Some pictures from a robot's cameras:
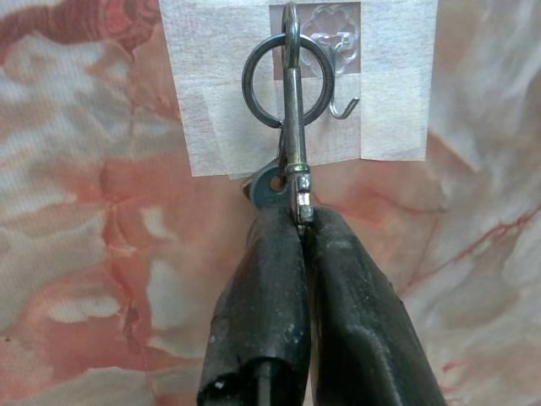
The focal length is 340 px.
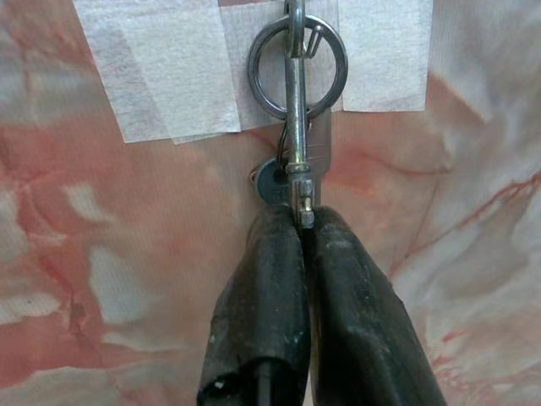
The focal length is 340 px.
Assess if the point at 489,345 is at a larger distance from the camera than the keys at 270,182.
Yes.
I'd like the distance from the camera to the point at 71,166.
98 mm.
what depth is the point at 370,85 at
113 mm.
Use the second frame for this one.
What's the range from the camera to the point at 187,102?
99 mm.
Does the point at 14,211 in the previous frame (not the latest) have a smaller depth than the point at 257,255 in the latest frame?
No.
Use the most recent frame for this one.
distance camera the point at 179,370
153 mm.
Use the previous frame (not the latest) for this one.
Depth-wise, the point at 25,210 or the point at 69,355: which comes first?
The point at 25,210.
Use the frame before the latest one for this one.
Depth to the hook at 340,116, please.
134 mm.
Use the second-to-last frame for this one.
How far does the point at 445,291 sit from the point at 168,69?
193 mm.
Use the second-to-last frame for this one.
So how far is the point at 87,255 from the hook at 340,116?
110 mm.
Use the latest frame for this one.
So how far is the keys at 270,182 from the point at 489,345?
243 mm.
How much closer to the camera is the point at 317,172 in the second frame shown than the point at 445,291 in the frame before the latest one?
82 mm.
